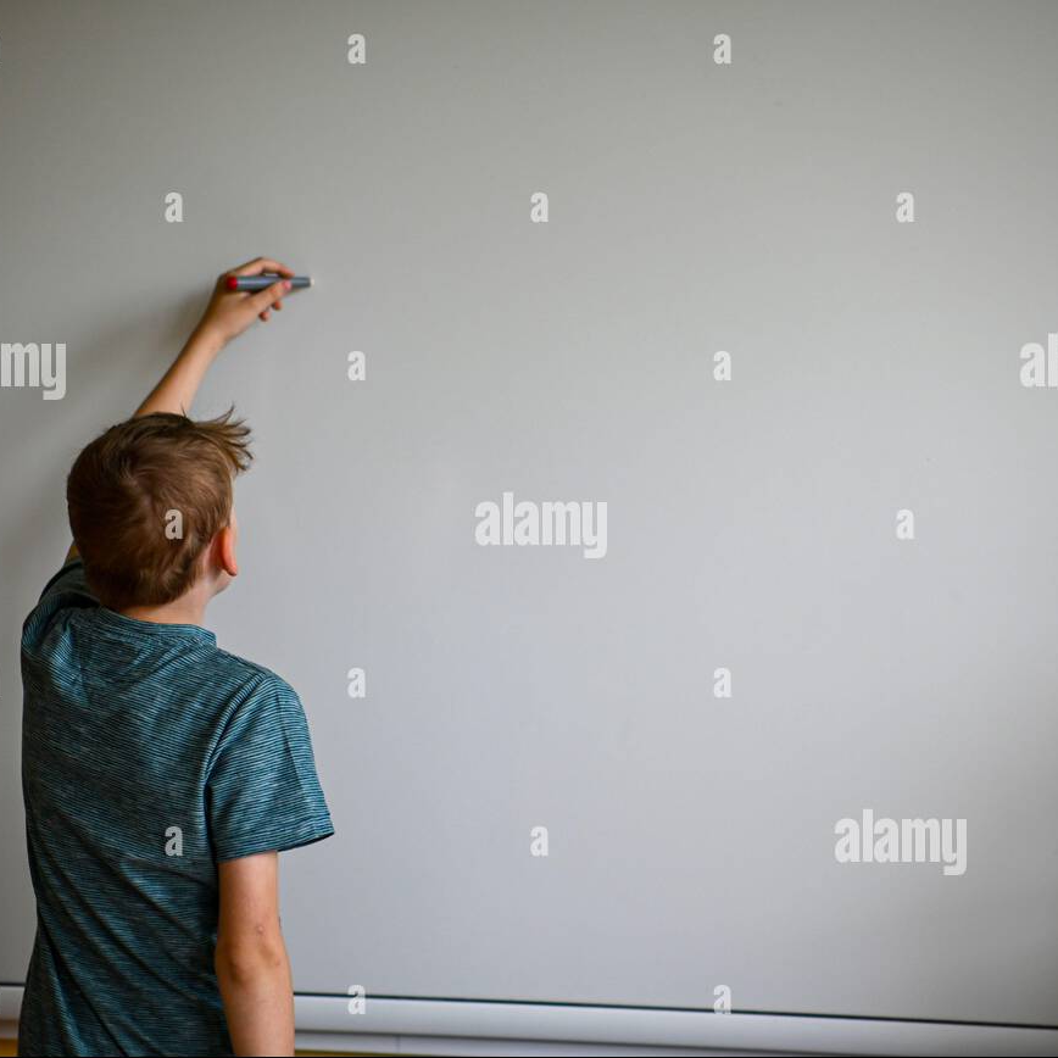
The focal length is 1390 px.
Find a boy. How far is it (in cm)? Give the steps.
Location: (159, 747)
Endpoints: (151, 1052), (222, 278)
Span in the image = √((222 − 151)² + (1052 − 278)²) = 777 px
Physical span ≈ 78.0 cm
Depth = focal length × physical span / span in the image = 1390 × 78.0 / 777 = 139.5 cm
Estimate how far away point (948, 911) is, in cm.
190.5
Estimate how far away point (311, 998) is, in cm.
196.4
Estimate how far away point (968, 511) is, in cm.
188.0
